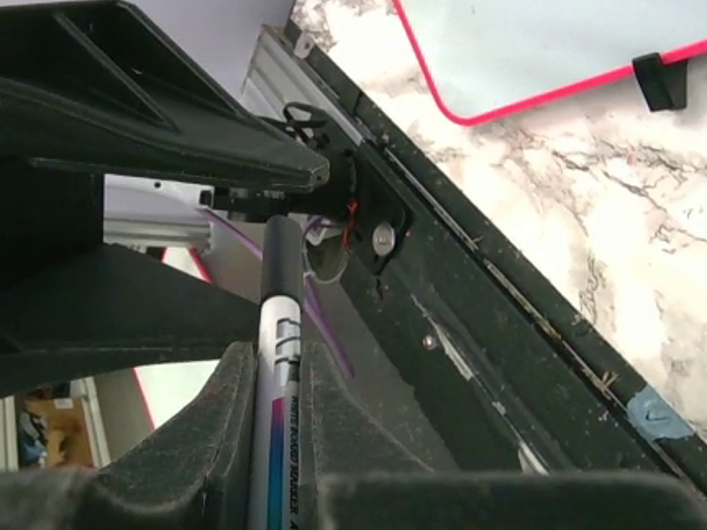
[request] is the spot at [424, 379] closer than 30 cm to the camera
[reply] no
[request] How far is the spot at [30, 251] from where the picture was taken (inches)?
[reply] roughly 7 in
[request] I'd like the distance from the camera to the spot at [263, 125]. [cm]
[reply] roughly 17 cm
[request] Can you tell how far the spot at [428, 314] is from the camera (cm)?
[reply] roughly 52 cm
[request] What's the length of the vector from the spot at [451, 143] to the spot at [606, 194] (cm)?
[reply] roughly 14 cm
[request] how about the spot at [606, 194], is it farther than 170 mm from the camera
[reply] yes
